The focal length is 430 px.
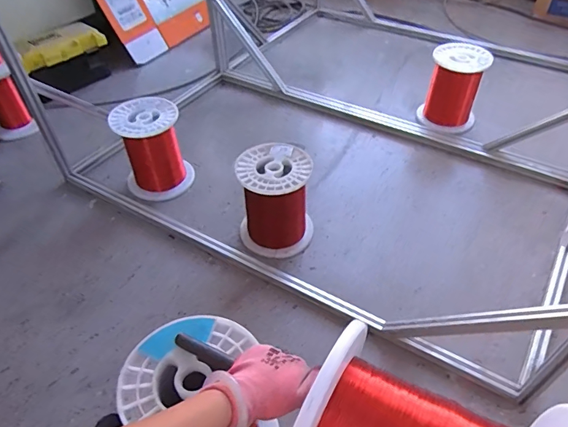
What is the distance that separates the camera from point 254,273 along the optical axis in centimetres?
116.0

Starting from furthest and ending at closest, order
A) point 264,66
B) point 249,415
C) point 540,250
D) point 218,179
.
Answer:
point 264,66 > point 218,179 > point 540,250 > point 249,415

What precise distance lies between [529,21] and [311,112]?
1.537m

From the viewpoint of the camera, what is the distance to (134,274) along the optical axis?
1162 mm

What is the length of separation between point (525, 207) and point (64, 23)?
1.882 meters

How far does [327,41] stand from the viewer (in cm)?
212.0

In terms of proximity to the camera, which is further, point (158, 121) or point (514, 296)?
point (158, 121)

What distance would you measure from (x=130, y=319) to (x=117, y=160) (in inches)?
25.25

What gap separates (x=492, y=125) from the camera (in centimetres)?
164.8

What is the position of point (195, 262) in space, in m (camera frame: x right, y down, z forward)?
(-0.244, 0.137, 1.191)

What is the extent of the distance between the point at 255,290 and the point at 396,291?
0.373 metres

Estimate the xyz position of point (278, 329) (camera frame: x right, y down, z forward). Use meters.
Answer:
(-0.012, 0.285, 1.033)

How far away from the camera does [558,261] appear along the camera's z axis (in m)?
1.138

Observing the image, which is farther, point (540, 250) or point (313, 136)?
point (313, 136)

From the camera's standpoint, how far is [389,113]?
173.0 centimetres

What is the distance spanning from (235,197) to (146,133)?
31.5 cm

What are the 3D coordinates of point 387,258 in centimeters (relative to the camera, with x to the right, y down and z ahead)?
(29.4, 13.1, 120.9)

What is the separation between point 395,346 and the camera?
0.970 m

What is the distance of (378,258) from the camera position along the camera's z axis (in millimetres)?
1213

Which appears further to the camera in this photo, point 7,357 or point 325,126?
point 325,126

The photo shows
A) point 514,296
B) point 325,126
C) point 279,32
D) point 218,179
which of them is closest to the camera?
point 514,296

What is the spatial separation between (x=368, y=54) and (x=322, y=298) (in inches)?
54.80

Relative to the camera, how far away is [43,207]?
134.6cm
